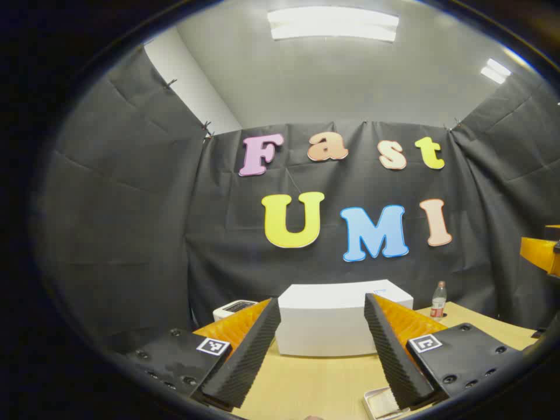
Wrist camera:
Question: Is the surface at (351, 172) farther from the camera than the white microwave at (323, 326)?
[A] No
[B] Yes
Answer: B

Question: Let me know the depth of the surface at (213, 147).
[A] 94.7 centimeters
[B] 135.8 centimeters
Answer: B

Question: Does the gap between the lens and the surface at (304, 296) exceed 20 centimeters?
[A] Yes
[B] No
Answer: A

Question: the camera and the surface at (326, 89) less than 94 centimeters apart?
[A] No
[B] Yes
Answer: A

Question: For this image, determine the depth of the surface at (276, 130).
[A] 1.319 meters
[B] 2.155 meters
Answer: A

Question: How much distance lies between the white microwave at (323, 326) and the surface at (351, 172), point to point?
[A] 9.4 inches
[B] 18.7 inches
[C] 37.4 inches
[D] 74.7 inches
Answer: C

